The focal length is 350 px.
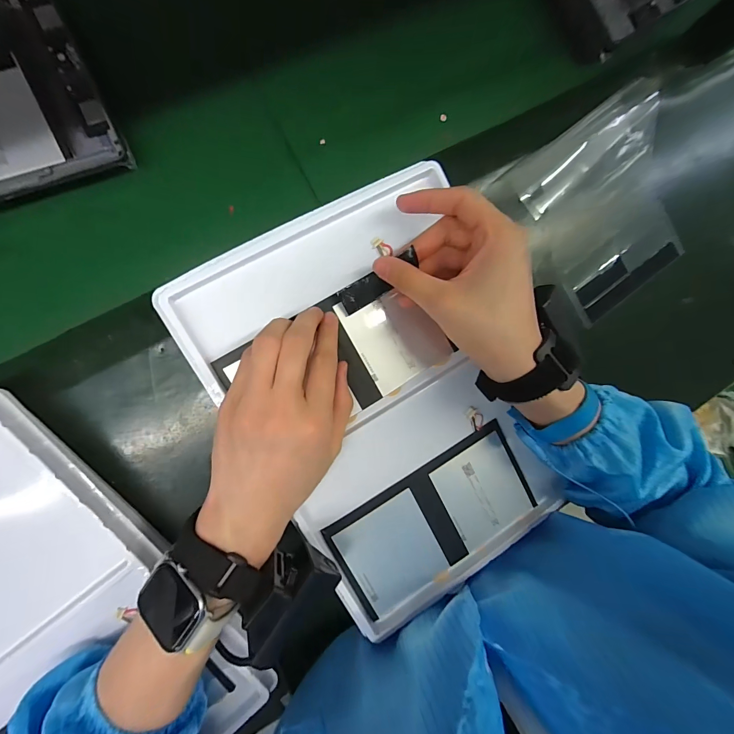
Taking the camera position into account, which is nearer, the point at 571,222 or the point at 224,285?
the point at 224,285

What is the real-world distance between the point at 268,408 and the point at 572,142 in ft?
1.239

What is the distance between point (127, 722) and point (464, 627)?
21.9 cm

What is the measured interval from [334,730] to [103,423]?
280 mm

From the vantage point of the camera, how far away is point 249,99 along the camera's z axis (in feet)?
1.022

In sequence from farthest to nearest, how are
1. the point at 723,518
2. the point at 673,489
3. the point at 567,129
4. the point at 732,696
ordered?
the point at 567,129
the point at 673,489
the point at 723,518
the point at 732,696

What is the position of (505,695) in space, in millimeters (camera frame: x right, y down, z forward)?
(77, 183, 198)

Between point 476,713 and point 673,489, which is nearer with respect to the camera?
point 476,713

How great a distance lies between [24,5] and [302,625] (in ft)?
1.824

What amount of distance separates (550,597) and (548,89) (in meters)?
0.463

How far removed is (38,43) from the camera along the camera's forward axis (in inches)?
10.24

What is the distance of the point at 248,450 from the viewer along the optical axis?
0.710 feet

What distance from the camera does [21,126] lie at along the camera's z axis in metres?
0.259

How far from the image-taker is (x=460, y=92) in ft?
1.169

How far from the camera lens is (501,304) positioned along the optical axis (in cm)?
22.7

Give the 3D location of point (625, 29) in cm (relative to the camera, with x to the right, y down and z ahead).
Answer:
(25.4, -33.2, 34.9)

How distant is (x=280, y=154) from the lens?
12.60 inches

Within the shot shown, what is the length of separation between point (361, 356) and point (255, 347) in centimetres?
9.1

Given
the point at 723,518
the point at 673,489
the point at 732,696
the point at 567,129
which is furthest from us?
the point at 567,129

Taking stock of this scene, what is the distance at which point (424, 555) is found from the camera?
0.308 meters

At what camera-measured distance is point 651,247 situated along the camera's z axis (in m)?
0.390

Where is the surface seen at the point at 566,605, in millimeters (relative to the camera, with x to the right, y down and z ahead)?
(132, 158, 236)

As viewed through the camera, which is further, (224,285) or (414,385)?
(414,385)
